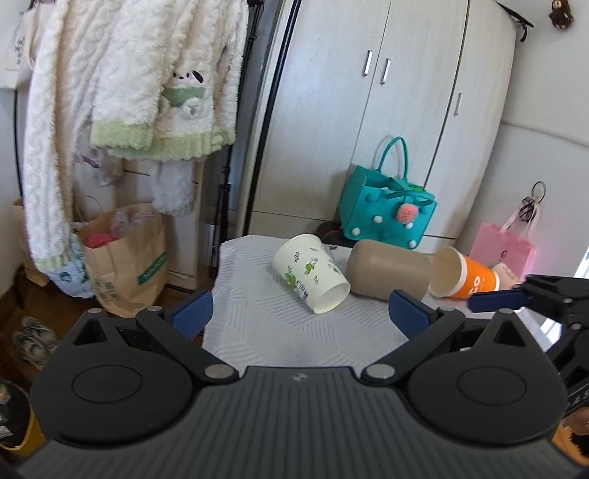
Query: Would the brown paper bag at pixel (x=125, y=258) be more than 1000mm from the camera in this shot? (yes/no)
If something is missing from the image, reply "NOT_FOUND".
Result: No
Query: Estimate the camera's range to the tan cup. If something is missing from the image, reply "NOT_FOUND".
Result: Approx. 332mm
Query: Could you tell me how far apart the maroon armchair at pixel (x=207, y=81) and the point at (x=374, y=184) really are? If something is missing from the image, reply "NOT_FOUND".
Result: NOT_FOUND
Query: Depth to the teal bag, please. If something is missing from the image, reply "NOT_FOUND".
Result: Approx. 837mm
Query: Find a white-clothed table. Give the pixel, then the depth in millimetres. If something is missing from the image, reply "NOT_FOUND".
Result: (x=258, y=332), 267mm
